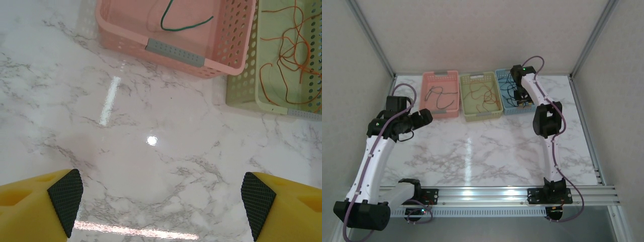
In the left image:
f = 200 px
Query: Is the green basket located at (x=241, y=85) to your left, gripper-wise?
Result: nope
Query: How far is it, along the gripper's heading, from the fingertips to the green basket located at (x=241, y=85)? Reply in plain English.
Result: For the fingertips to be even with the green basket located at (x=241, y=85), the arm must advance 9.5 inches.
